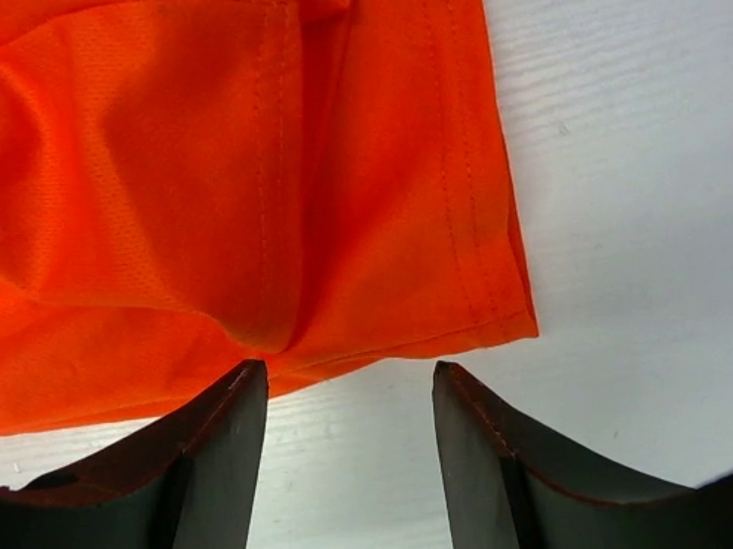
Input: Hey, which is nearer the camera, the spot at column 55, row 218 or the spot at column 665, row 169?
Output: spot at column 55, row 218
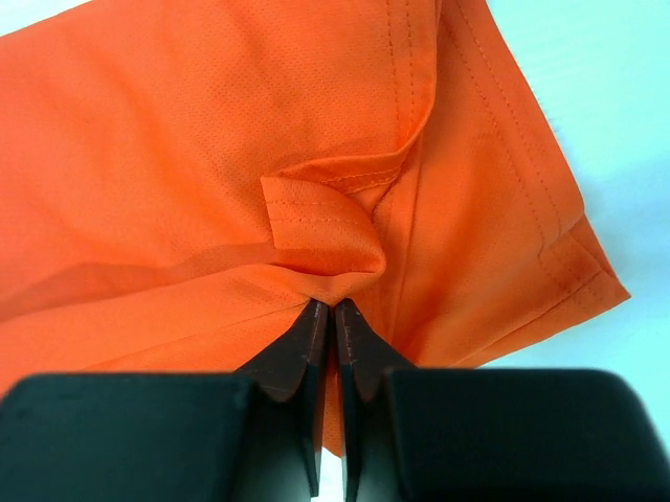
Input: Hey, which is nearer the camera, the spot at column 170, row 178 or the spot at column 314, row 354?
Output: spot at column 314, row 354
